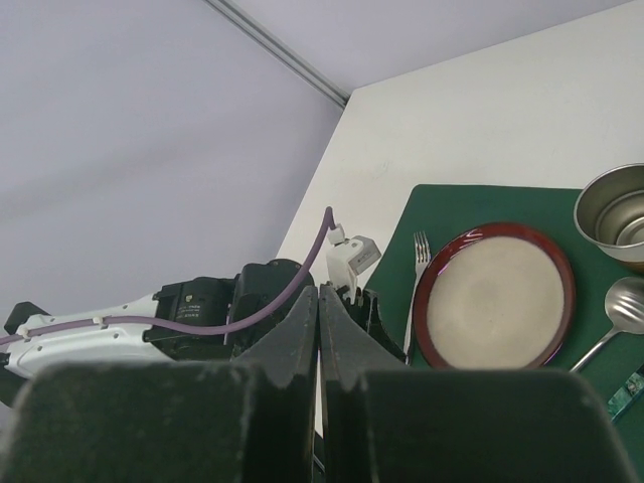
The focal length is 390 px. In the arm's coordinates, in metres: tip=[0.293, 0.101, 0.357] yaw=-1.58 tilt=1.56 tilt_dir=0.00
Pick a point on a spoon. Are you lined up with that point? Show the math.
Spoon: at (625, 297)
Spot straight below the gripper: (629, 435)
Error right in the image ~ 0.049 m
Error up in the image ~ 0.101 m
Image right, in the arm's axes = (cos(yaw), sin(yaw)) = (cos(-1.58), sin(-1.58)) = (-0.009, -1.000)
Image up, in the arm's axes = (-sin(yaw), cos(yaw)) = (1.000, -0.009)
Move = error right * image right + error up * image up = 0.049 * (-0.009, -1.000) + 0.101 * (1.000, -0.009) = (0.101, -0.050) m
Goal = tip + move = (0.293, 0.101) + (0.101, -0.050) = (0.394, 0.051) m
Length of the move = sqrt(0.101**2 + (-0.050)**2) = 0.113 m
Lined up (within 0.02 m)? 0.113 >= 0.02, so no
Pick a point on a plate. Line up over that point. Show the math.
Plate: at (495, 297)
Spot straight below the gripper: (629, 435)
Error right in the image ~ -0.067 m
Error up in the image ~ 0.159 m
Image right, in the arm's axes = (cos(yaw), sin(yaw)) = (cos(-1.58), sin(-1.58)) = (-0.009, -1.000)
Image up, in the arm's axes = (-sin(yaw), cos(yaw)) = (1.000, -0.009)
Move = error right * image right + error up * image up = -0.067 * (-0.009, -1.000) + 0.159 * (1.000, -0.009) = (0.160, 0.066) m
Goal = tip + move = (0.293, 0.101) + (0.160, 0.066) = (0.453, 0.167) m
Length of the move = sqrt(0.160**2 + 0.066**2) = 0.173 m
Already lined up (within 0.02 m)? 0.173 >= 0.02, so no
